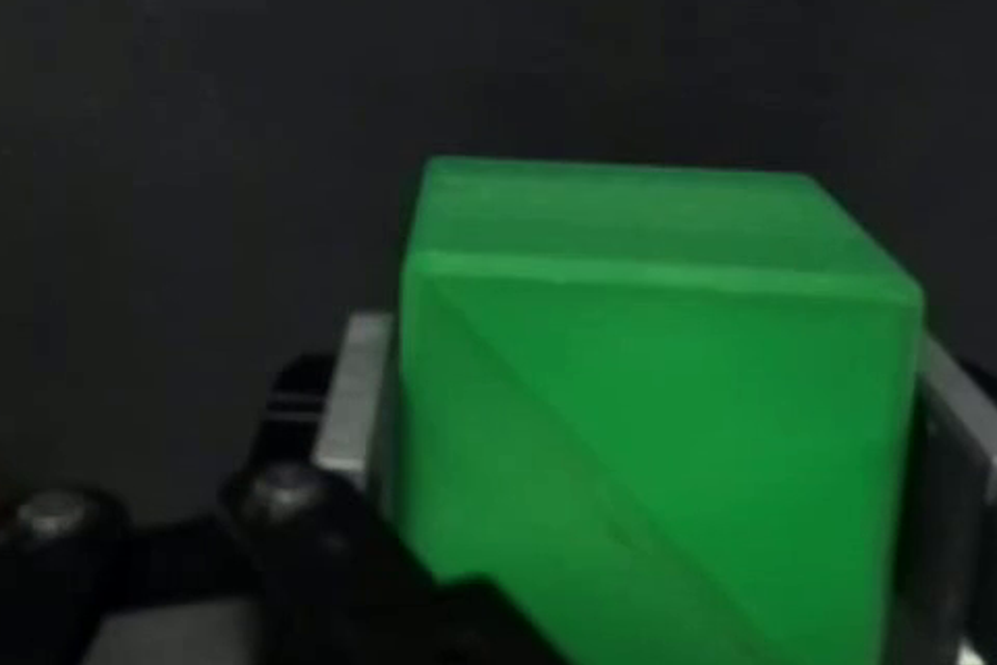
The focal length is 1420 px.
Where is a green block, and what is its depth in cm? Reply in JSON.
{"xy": [657, 312], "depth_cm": 13.9}
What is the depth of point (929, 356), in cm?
15.4
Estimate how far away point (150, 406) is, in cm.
22.3
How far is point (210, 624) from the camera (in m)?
0.115
